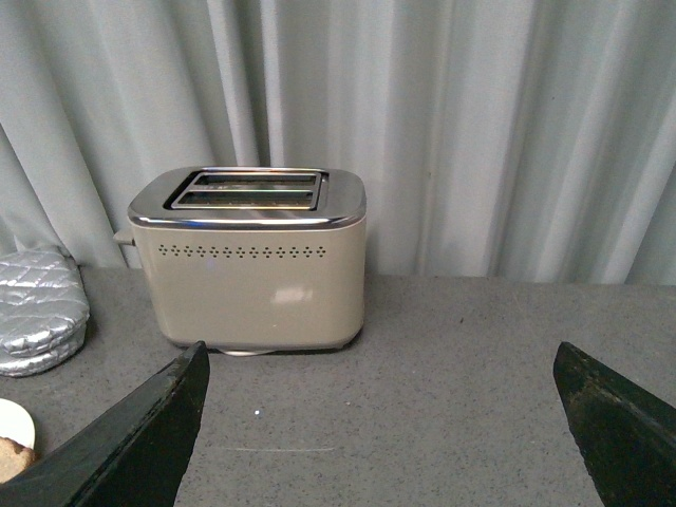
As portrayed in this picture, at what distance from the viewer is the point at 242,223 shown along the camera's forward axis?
40.6cm

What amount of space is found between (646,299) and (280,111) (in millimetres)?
584

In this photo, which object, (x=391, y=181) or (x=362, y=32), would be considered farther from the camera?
(x=391, y=181)

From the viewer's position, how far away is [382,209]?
2.024 feet

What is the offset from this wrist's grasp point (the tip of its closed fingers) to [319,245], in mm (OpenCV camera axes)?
(-27, -36, 320)

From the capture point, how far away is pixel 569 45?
51.5 cm

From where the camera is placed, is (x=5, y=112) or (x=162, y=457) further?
(x=5, y=112)

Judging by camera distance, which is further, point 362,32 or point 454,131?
point 454,131

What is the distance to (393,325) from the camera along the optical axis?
550 millimetres

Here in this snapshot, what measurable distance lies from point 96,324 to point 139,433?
57.1cm

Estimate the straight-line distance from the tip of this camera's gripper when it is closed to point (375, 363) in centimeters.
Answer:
40.4

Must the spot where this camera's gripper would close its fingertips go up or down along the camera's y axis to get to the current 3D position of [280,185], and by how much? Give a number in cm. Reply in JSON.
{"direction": "up", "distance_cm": 10.8}

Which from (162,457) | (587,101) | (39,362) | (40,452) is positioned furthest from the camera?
(587,101)

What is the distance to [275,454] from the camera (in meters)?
0.389

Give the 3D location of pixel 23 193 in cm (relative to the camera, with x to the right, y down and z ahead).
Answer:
(-46.4, -9.6, 61.4)

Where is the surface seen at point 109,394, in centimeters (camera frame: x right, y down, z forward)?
(-25.0, 14.8, 45.4)

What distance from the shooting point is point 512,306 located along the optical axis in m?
0.589

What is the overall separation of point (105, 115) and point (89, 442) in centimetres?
64.2

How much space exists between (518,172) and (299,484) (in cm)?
49.7

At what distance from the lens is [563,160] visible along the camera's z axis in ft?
1.875

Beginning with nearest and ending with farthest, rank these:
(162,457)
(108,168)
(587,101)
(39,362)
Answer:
(162,457), (39,362), (587,101), (108,168)

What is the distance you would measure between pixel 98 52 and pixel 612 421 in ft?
2.147

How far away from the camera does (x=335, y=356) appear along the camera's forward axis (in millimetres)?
501

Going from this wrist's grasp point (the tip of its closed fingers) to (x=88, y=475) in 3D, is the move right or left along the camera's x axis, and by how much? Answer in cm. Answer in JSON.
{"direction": "left", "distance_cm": 4.4}

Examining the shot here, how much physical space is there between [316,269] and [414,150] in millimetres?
262

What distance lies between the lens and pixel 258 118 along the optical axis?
58.9cm

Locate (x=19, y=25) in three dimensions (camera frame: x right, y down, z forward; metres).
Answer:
(-0.386, -0.282, 0.505)
